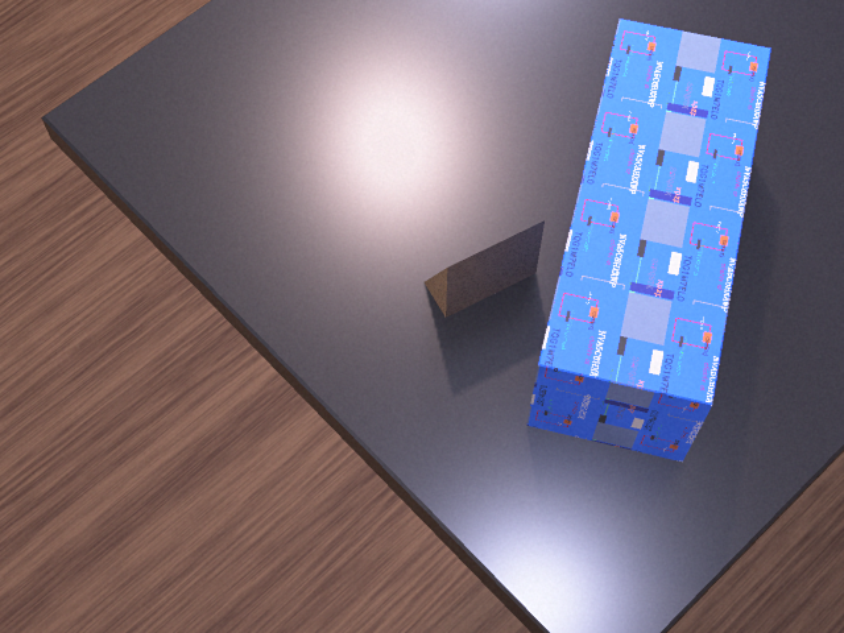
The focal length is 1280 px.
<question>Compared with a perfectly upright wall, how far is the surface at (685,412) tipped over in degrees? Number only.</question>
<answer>0</answer>
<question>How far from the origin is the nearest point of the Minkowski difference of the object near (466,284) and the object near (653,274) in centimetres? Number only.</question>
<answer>1.6</answer>
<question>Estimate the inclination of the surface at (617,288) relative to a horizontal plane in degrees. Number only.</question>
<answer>0</answer>
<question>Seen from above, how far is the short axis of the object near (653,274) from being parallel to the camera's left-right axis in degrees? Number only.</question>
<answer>14</answer>
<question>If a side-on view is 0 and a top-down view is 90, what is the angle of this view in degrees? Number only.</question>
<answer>64</answer>
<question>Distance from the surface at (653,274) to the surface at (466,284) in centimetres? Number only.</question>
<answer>12.1</answer>
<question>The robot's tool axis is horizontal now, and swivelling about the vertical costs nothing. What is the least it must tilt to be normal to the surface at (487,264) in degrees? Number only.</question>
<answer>0</answer>
